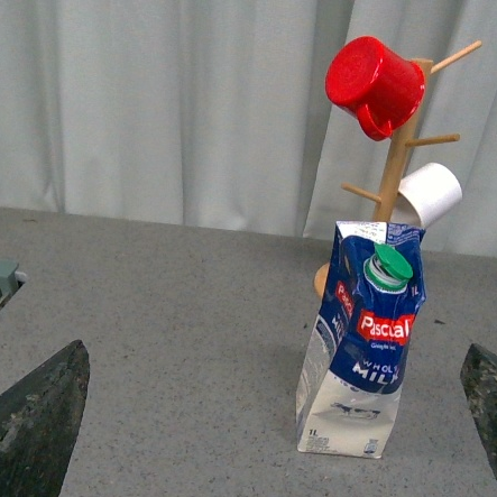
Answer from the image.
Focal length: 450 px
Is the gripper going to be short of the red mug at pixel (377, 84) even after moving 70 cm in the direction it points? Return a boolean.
False
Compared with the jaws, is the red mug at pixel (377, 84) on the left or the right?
right
